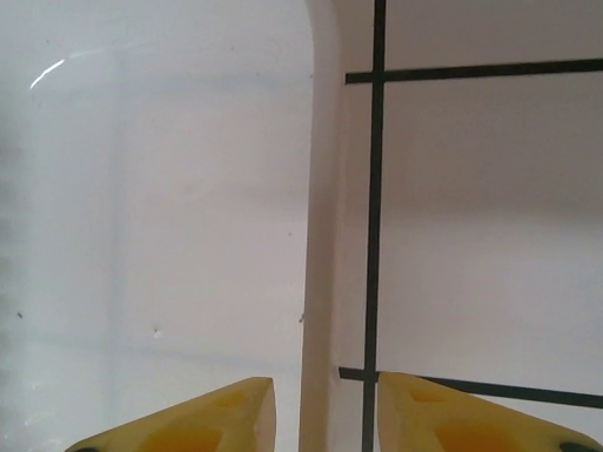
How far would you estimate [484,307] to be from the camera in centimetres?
14.3

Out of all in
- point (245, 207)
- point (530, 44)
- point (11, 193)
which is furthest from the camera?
point (11, 193)

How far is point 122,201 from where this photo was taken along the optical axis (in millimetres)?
181

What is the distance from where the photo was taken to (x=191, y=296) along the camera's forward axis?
17.2cm

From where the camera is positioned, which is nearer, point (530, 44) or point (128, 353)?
point (530, 44)

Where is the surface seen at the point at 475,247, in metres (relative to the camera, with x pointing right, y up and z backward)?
(0.055, -0.007, -0.144)

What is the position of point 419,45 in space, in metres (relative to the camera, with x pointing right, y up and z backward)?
(0.038, 0.059, -0.149)

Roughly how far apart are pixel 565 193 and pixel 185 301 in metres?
0.133

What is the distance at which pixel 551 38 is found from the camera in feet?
0.453

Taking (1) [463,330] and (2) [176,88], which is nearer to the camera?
(1) [463,330]

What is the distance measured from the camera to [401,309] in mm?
149

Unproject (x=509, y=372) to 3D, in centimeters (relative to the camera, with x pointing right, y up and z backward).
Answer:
(6.5, -4.6, -14.1)

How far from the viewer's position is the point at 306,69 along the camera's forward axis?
158 millimetres

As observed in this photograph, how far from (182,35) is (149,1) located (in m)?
0.017

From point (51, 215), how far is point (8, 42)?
0.219 feet

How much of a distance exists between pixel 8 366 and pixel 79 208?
0.241 feet

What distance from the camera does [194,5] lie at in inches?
6.64

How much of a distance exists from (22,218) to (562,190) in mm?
201

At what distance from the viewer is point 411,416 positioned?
7.0cm

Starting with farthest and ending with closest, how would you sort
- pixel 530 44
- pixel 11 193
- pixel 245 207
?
1. pixel 11 193
2. pixel 245 207
3. pixel 530 44

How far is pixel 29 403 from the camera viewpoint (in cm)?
19.4

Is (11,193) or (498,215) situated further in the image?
(11,193)

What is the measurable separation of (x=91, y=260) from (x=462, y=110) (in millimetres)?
148
